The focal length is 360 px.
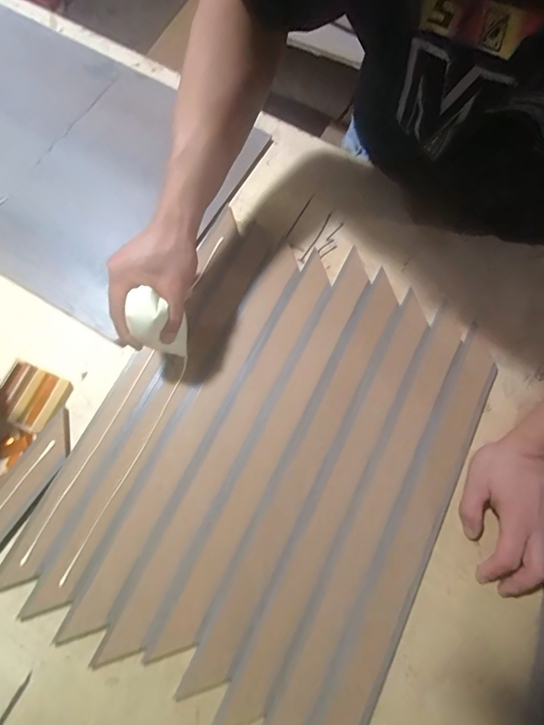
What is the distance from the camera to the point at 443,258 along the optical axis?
512mm

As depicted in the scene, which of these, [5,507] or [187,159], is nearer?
[187,159]

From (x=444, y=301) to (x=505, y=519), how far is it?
264 mm

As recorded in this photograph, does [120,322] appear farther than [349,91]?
No

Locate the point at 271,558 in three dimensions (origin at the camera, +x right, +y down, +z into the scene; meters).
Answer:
(-0.001, 0.211, 0.393)

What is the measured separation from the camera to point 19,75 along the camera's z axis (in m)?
0.577

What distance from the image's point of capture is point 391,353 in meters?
0.457

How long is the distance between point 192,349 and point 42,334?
19.4 cm

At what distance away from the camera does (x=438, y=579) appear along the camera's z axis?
0.402 m

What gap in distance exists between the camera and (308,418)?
43.1cm

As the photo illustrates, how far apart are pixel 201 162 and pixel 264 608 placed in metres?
0.458

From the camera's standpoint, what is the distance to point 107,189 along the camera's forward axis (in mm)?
518

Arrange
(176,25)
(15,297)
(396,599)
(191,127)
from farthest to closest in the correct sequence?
1. (176,25)
2. (15,297)
3. (396,599)
4. (191,127)

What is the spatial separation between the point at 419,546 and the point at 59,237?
58.8 centimetres

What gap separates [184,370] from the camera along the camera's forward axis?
1.433ft

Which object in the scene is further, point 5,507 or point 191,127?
point 5,507

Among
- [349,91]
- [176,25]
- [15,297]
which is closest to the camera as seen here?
[15,297]

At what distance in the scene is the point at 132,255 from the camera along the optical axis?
36.0cm

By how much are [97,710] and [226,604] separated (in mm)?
163

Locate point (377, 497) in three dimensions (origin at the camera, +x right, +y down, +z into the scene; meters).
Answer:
(0.120, 0.155, 0.416)

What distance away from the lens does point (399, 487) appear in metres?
0.420

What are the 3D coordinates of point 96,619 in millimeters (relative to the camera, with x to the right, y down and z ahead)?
(-184, 270, 383)

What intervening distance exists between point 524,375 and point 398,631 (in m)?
0.331
